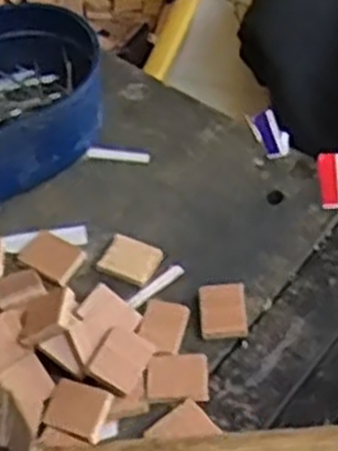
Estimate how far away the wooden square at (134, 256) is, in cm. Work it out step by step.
Endpoints: (105, 250), (155, 271)
True size ~ 2.5 cm
Size in pixels = sqrt((155 - 105)**2 + (271 - 250)**2) = 54 px
Focal length ~ 850 px
Distance = focal length * true size / size in pixels = 850 * 2.5 / 54 = 39.4 cm
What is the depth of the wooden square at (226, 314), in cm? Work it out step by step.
Endpoints: (222, 283), (222, 339)
True size ~ 2.4 cm
Size in pixels = 339 - 283 = 56 px
Distance = focal length * true size / size in pixels = 850 * 2.4 / 56 = 36.4 cm
